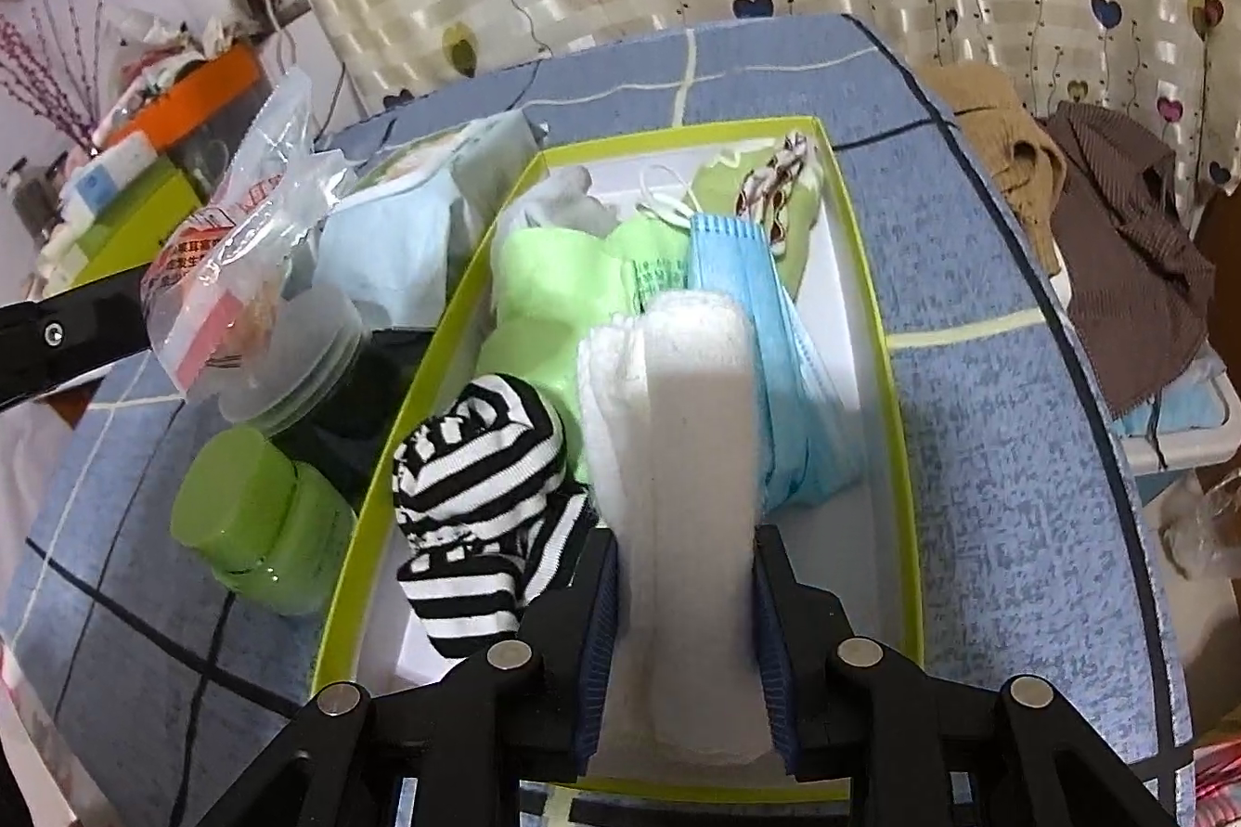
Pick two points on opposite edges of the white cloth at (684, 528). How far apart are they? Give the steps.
True span: about 3.0 cm
Endpoints: (615, 532), (756, 525)
Apparent span = sqrt((756 - 615)^2 + (532 - 525)^2) = 141 px
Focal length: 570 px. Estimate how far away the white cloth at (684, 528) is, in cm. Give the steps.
Depth = focal length * true span / apparent span = 570 * 3.0 / 141 = 12.1 cm
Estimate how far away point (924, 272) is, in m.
0.216
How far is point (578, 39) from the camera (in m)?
0.564
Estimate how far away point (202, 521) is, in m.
0.133
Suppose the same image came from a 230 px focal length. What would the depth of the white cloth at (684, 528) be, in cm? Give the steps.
Depth = focal length * true span / apparent span = 230 * 3.0 / 141 = 4.9 cm
